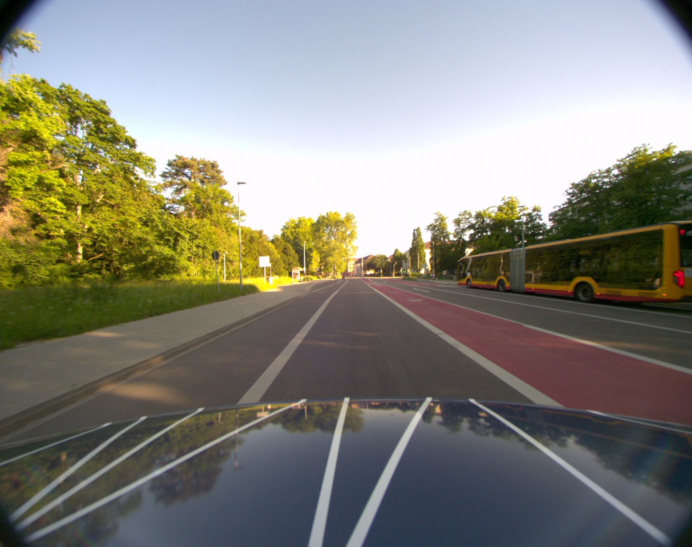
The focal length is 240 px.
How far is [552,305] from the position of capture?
1193 centimetres

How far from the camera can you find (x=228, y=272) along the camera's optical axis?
34234mm

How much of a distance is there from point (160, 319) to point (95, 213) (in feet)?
106

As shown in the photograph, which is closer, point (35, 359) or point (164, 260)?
point (35, 359)

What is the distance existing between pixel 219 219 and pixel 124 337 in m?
34.1

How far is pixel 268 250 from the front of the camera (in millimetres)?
77918

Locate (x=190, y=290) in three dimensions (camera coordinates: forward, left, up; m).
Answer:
(14.33, 9.23, -0.82)

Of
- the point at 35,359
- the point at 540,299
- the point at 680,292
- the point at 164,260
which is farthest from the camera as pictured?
the point at 164,260

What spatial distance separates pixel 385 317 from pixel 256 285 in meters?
15.6

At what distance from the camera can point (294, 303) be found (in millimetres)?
14267

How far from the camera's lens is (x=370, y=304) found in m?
12.8

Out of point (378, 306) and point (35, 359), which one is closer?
point (35, 359)

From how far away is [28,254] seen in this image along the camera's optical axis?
59.1 ft

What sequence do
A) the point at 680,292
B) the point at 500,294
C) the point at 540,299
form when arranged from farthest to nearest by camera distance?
the point at 500,294 > the point at 540,299 > the point at 680,292

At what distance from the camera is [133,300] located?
9.85 metres

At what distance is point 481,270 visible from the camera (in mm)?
25869

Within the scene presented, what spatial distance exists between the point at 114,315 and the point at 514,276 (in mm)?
21532

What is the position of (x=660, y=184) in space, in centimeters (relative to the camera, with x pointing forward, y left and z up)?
(3067, -3950, 1153)

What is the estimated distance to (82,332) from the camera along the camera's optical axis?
6643 millimetres

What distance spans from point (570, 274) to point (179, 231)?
3321 centimetres

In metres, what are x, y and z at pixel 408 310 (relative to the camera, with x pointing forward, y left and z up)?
(10.36, -2.60, -1.45)

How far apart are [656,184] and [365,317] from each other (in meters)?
46.8

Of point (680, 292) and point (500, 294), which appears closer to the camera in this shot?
point (680, 292)
